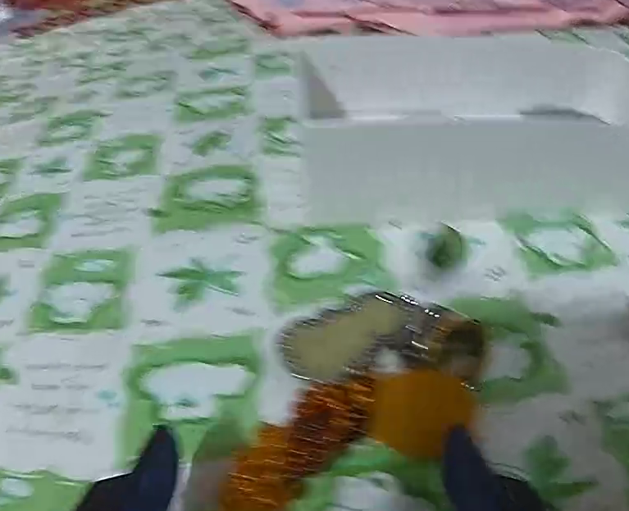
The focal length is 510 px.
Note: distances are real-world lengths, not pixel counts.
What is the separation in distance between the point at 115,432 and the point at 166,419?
17 mm

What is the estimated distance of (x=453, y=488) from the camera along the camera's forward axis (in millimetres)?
96

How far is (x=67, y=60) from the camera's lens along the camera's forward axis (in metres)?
0.401

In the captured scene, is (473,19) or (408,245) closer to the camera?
(408,245)

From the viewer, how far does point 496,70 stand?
0.249 metres

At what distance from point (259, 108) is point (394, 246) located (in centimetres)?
13.3

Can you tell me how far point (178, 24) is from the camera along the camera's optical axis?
16.92 inches

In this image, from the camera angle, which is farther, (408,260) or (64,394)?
(408,260)

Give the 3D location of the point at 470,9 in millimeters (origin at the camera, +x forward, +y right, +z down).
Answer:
(372, 128, -208)

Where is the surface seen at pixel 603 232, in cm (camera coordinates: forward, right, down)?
(19.0, 12.2, -1.2)

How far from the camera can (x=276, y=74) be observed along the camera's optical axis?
1.018 feet

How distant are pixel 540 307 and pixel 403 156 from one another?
72mm

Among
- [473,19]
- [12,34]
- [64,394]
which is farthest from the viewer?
[12,34]

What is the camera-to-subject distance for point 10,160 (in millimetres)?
269

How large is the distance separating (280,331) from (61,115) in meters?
0.249

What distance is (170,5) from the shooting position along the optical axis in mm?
494

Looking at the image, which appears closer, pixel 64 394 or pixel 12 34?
pixel 64 394

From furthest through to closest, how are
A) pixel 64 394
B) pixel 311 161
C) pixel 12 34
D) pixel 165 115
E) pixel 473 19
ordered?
pixel 12 34 → pixel 473 19 → pixel 165 115 → pixel 311 161 → pixel 64 394

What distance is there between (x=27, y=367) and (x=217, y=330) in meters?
0.071

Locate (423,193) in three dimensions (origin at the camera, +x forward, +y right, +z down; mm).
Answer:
(191, 42, -24)

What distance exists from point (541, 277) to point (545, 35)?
0.973 ft

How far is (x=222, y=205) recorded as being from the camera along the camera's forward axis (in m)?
0.211

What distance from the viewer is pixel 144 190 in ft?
0.737
